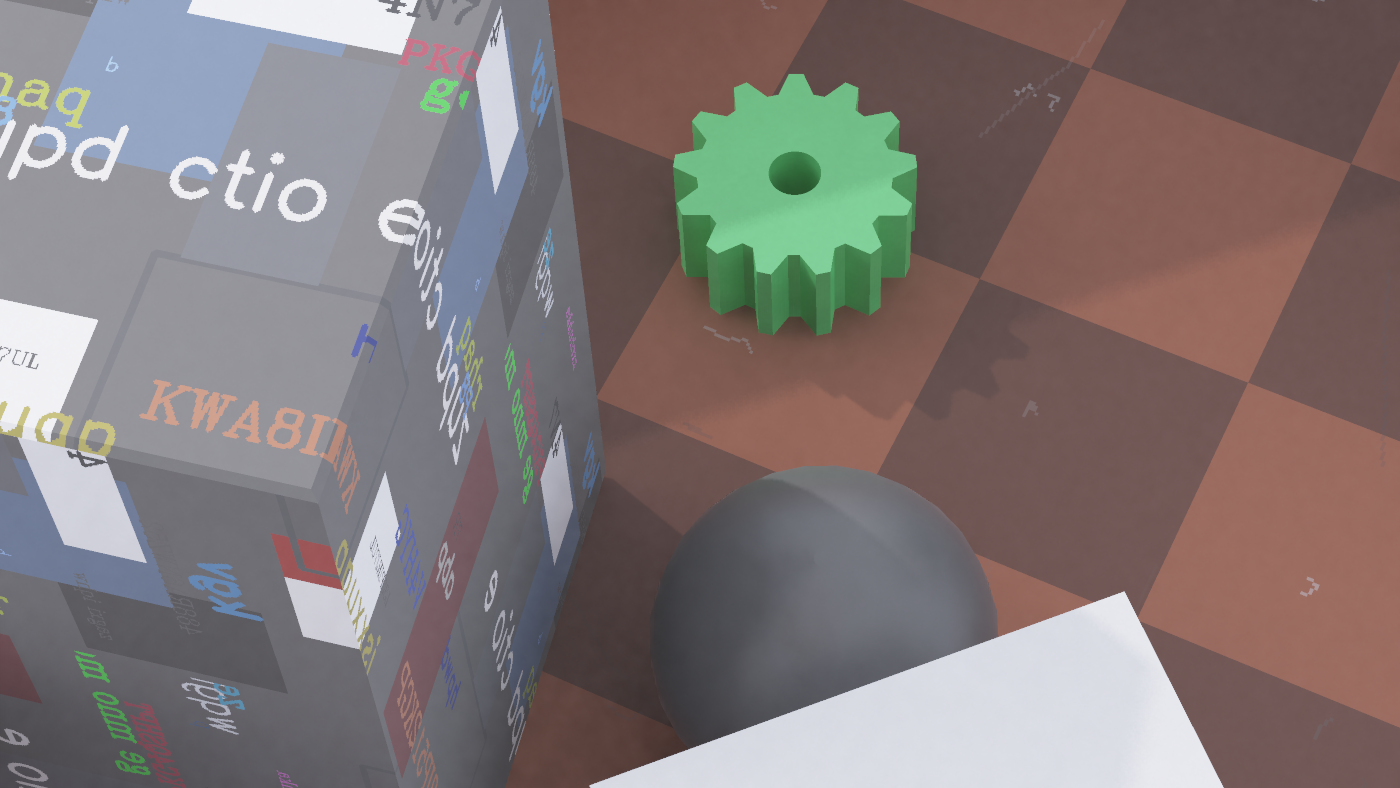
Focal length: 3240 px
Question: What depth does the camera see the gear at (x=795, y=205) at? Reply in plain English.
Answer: The picture puts the gear at (x=795, y=205) at a depth of 0.407 m.

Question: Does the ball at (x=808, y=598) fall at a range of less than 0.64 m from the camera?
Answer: yes

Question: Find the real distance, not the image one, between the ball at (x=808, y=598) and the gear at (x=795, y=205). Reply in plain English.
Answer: The direct distance between the ball at (x=808, y=598) and the gear at (x=795, y=205) works out to 0.072 m.

